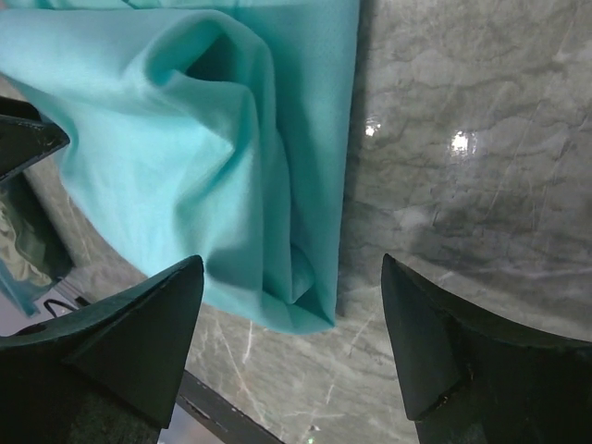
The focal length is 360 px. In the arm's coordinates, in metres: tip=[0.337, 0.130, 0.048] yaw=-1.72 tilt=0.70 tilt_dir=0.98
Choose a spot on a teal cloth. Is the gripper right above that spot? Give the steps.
Teal cloth: pixel (204, 117)
Where the gripper would land: (332, 230)
Gap right in the picture ≈ -0.018 m
Gap up in the picture ≈ 0.062 m
Picture right, in the arm's axes = (cos(yaw), sin(yaw)) = (cos(-1.72), sin(-1.72)) = (-0.149, -0.989)
Picture up, in the arm's axes = (-sin(yaw), cos(yaw)) = (0.989, -0.149)
Move = gap right × picture right + gap up × picture up = -0.018 × (-0.149, -0.989) + 0.062 × (0.989, -0.149) = (0.064, 0.009) m
Goal = tip + move = (0.337, 0.130) + (0.064, 0.009) = (0.401, 0.139) m
Distance to move = √(0.064² + 0.009²) = 0.065 m
Lined up (within 0.02 m)? 0.065 ≥ 0.02, so no
